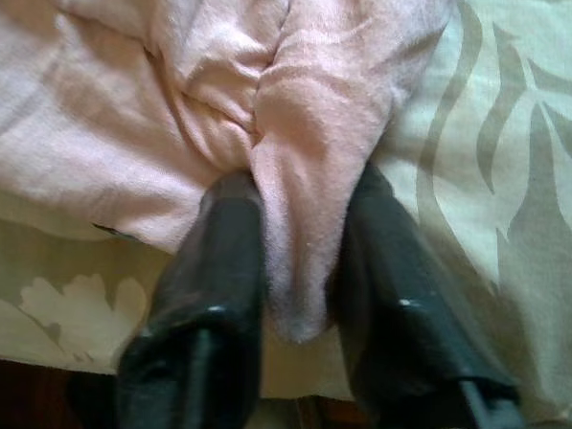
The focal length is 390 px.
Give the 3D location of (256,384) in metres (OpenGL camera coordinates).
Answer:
(-0.005, -0.030, -0.069)

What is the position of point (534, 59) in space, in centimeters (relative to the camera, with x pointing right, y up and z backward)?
(6.6, 4.1, -10.1)

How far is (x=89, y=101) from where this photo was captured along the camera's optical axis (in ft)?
0.322

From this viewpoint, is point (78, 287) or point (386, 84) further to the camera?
point (78, 287)

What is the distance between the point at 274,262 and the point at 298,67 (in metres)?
0.042

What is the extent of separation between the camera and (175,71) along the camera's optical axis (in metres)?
0.093

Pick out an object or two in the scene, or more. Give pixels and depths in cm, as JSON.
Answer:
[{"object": "pink blanket", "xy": [297, 155], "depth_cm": 8.0}]

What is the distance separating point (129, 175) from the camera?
9.9 centimetres

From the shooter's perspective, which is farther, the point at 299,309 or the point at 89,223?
the point at 89,223

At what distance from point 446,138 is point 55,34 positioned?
0.101 m

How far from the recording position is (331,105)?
7.7cm

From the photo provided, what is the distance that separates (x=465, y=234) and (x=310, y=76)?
50 mm

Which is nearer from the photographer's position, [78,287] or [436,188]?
[436,188]

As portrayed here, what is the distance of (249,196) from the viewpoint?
77 millimetres

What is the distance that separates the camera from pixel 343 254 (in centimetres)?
7.2

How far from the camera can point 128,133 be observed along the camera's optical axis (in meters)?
0.099

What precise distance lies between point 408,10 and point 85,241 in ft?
0.332

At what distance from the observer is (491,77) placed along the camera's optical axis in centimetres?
9.9
